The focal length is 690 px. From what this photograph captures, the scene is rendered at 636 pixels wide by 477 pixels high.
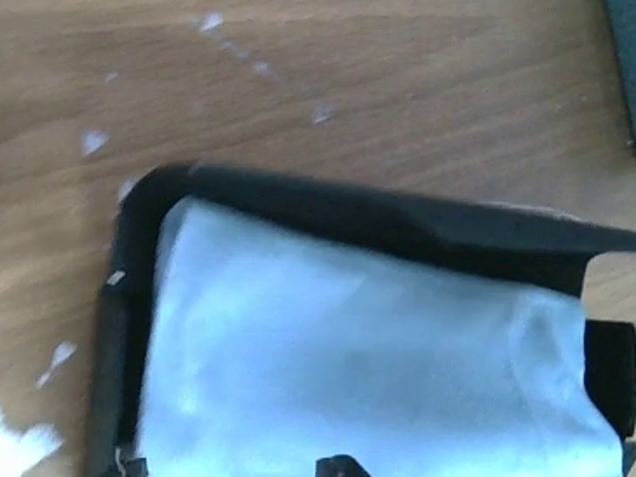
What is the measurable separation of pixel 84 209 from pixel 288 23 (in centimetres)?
7.7

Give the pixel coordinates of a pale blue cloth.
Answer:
(370, 371)

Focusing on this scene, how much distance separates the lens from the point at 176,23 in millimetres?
174

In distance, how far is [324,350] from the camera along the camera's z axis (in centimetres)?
17.2

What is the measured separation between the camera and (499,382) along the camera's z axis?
0.652 feet

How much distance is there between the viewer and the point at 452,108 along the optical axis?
0.727 ft

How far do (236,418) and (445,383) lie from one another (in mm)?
64

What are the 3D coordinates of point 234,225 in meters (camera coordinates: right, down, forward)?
(-0.019, -0.003, 0.156)

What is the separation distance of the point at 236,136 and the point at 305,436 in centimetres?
7.9

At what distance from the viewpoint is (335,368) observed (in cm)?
17.2

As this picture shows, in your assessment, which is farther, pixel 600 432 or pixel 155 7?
pixel 600 432

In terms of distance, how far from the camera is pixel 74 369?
160 millimetres

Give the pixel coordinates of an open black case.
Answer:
[370, 206]

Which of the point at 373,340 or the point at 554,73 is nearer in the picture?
the point at 373,340

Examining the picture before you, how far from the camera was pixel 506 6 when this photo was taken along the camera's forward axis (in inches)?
9.18

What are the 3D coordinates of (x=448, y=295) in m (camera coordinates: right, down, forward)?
(0.036, 0.016, 0.197)

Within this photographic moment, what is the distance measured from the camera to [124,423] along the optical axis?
0.487ft

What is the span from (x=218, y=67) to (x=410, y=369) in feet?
0.311

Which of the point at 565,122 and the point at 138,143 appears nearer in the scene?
the point at 138,143
